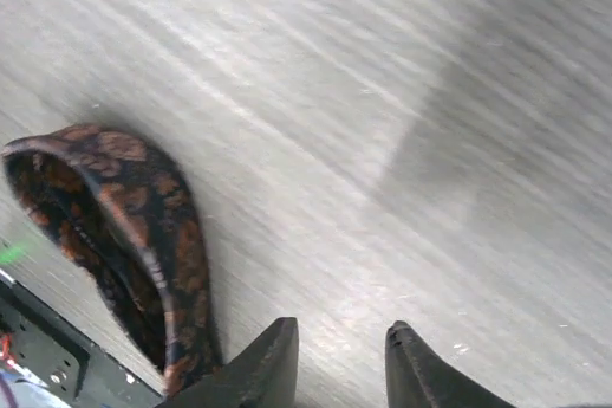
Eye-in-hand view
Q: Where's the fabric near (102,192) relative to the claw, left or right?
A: Left.
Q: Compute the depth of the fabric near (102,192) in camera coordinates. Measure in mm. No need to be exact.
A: 190 millimeters.
